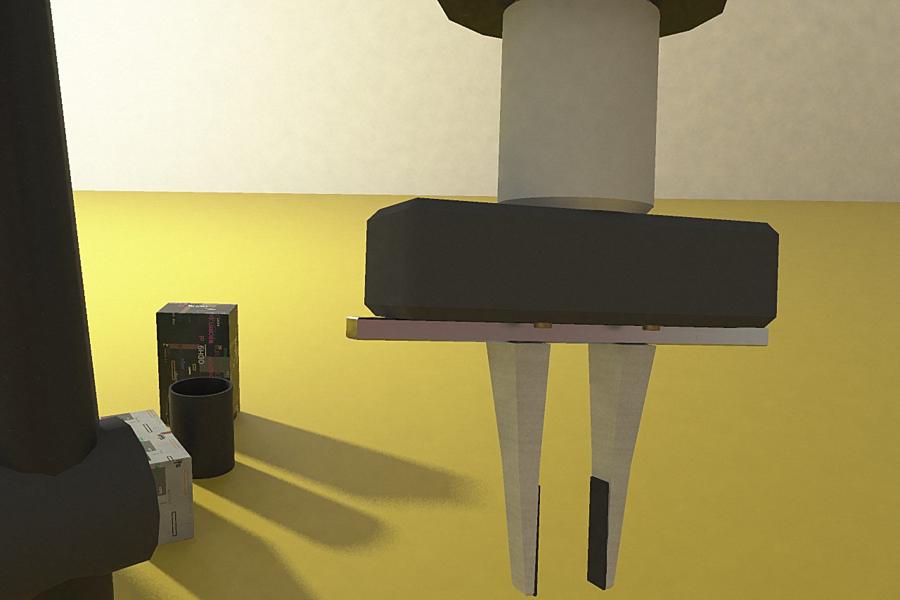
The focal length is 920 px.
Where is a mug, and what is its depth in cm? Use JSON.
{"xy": [204, 424], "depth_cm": 113.5}
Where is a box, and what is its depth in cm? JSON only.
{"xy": [197, 346], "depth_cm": 130.3}
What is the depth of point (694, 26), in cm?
28.4
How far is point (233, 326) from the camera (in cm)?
132.5
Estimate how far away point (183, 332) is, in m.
1.30
